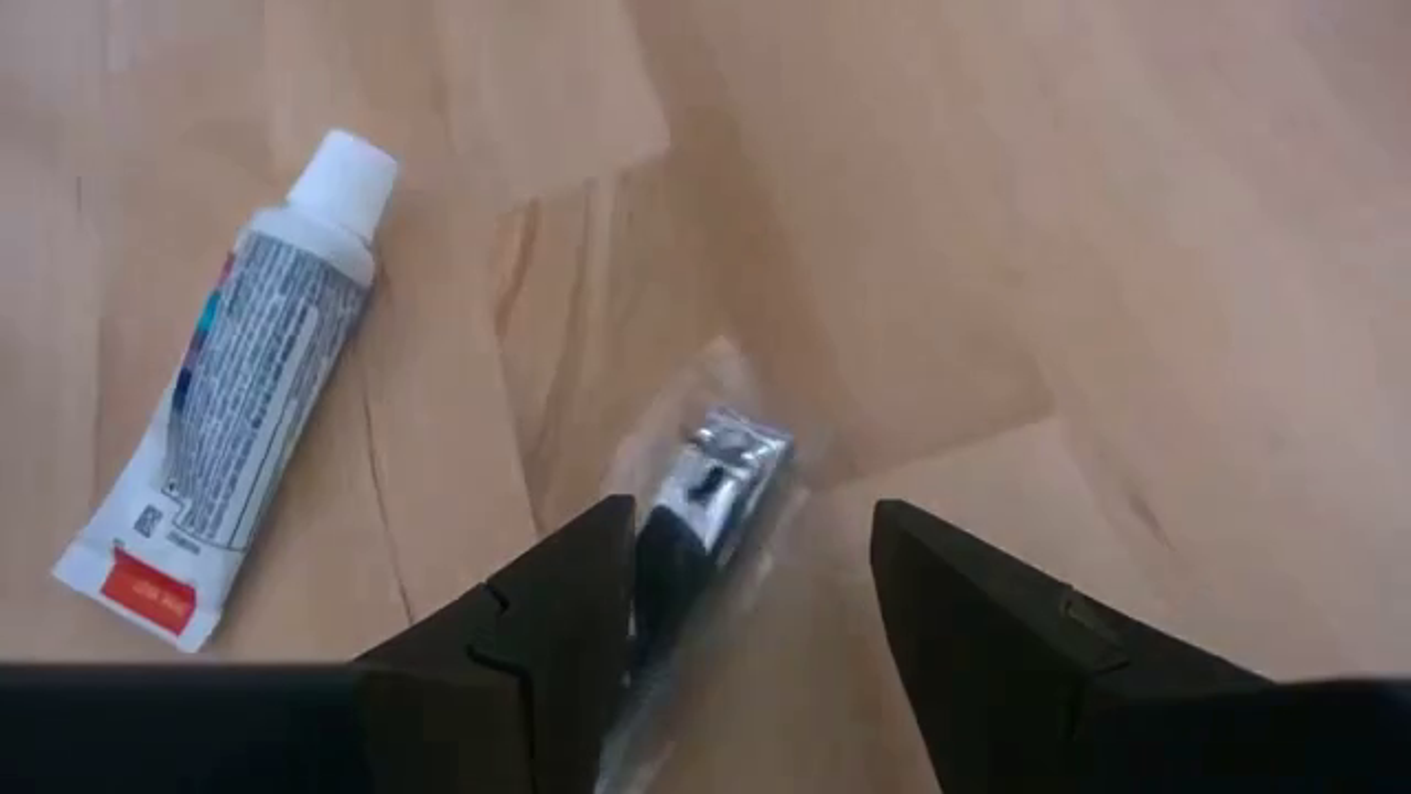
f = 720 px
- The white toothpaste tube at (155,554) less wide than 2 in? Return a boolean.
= true
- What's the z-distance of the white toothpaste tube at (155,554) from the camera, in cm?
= 13.1
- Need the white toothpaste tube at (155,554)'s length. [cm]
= 10.1
